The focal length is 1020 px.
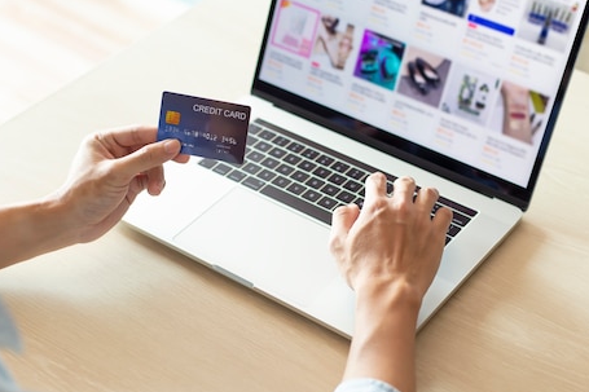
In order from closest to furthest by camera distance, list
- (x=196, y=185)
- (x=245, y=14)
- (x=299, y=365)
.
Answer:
(x=299, y=365)
(x=196, y=185)
(x=245, y=14)

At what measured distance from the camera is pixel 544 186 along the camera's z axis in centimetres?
127

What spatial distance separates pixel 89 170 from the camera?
1134 mm

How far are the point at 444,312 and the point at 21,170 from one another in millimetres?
556

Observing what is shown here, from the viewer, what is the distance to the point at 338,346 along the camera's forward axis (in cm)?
106

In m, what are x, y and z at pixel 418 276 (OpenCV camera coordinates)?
(0.13, 0.08, 1.05)

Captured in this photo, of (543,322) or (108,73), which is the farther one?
(108,73)

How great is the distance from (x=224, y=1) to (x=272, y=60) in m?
0.28

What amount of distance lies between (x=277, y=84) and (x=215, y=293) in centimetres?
34

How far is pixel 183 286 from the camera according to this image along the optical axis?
1.12 metres

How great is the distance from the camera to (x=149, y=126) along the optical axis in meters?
1.17

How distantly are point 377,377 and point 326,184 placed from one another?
0.34 metres

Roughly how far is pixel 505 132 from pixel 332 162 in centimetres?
22

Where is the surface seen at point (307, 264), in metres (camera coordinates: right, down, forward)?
(0.01, 0.08, 1.12)

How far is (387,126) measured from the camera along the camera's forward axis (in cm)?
126

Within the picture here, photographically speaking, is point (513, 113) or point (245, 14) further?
point (245, 14)

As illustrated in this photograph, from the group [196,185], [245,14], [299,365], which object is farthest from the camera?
[245,14]

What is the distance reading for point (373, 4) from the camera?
124cm

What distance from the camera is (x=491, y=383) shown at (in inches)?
39.9

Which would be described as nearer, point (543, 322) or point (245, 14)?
point (543, 322)

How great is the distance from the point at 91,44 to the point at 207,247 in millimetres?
1925

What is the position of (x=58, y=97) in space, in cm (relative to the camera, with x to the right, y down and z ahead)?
(-32, -13, 139)

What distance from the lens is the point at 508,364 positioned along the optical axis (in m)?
1.03
